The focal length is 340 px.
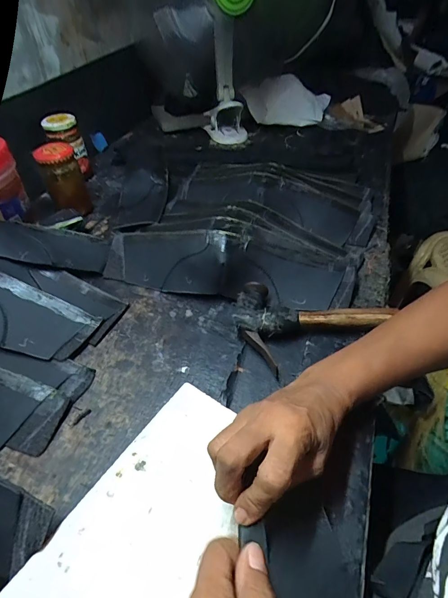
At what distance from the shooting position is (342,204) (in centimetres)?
54.5

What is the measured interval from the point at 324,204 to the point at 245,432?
0.410m

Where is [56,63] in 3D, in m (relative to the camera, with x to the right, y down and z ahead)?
(-0.319, -0.449, 0.652)

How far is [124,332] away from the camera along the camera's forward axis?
0.420 m

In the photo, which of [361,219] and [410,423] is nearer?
[361,219]

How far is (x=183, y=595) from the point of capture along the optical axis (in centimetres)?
23.5

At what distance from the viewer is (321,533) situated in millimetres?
250

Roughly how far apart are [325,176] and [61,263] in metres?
0.481

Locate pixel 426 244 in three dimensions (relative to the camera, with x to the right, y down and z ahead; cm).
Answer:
(63.9, -17.2, 107.9)

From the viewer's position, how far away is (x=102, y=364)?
39.1 cm

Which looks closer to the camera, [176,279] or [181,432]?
[181,432]

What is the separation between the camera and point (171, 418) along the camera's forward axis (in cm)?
32.3

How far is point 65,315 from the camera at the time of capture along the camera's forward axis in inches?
16.35

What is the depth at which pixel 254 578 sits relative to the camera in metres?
0.200

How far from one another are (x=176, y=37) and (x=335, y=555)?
775 millimetres

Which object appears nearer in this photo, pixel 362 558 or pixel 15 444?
pixel 362 558

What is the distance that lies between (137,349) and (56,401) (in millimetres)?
99

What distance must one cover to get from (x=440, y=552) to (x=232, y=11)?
0.736 m

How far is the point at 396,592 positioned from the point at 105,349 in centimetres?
34.8

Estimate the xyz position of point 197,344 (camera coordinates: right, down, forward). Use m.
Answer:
(-0.032, 0.054, 0.407)

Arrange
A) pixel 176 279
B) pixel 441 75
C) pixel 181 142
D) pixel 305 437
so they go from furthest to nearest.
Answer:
pixel 441 75, pixel 181 142, pixel 176 279, pixel 305 437

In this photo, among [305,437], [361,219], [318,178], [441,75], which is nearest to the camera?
[305,437]

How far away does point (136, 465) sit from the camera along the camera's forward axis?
0.293m
